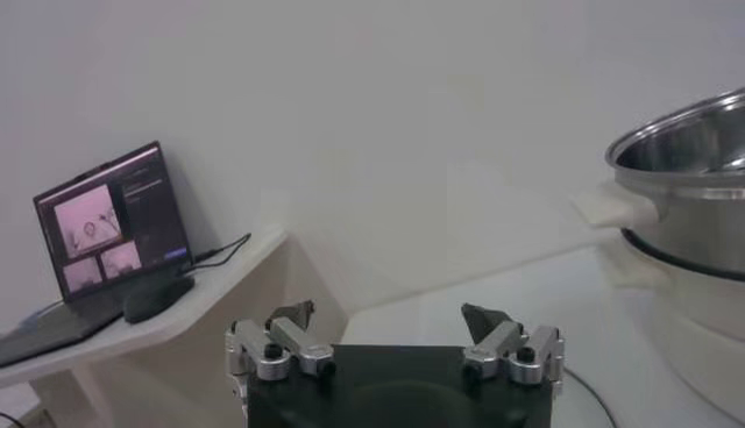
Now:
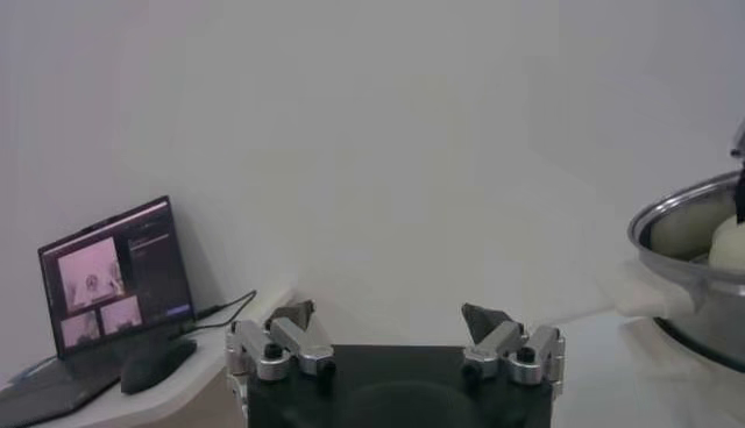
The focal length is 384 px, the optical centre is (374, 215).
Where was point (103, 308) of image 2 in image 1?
[102, 254]
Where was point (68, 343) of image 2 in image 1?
[72, 288]
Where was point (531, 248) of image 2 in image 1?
[518, 186]
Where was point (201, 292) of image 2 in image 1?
[197, 236]
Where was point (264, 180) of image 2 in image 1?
[254, 123]
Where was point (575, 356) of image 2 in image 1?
[556, 286]
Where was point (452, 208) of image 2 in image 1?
[441, 148]
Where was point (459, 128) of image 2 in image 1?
[448, 65]
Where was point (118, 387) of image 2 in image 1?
[122, 319]
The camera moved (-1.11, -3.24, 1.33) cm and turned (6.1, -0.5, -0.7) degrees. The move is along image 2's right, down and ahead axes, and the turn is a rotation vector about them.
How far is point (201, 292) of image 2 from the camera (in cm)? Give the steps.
Match in image 1: (197, 236)
Lens distortion: small
Without the rotation = (197, 236) rotated by (-6.1, 0.5, 0.7) degrees = (199, 275)
Disparity in y = 275 - 292 = -17 px
Pixels from centre = 275 - 215 = 60 px
Depth = (focal length * move down - pixels from centre * move ahead) / disparity = (384 * (-3.24) - 60 * 1.33) / (-17) = (-1244.16 - 79.8) / (-17) = -1323.96 / (-17) = 77.9 cm
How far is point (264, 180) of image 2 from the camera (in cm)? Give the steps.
Match in image 1: (254, 123)
Lens distortion: small
Without the rotation = (254, 123) rotated by (-6.1, 0.5, 0.7) degrees = (261, 164)
Disparity in y = 164 - 180 = -16 px
Pixels from centre = 164 - 215 = -51 px
Depth = (focal length * move down - pixels from centre * move ahead) / disparity = (384 * (-3.24) - (-51) * 1.33) / (-16) = (-1244.16 - (-67.83)) / (-16) = -1176.33 / (-16) = 73.5 cm
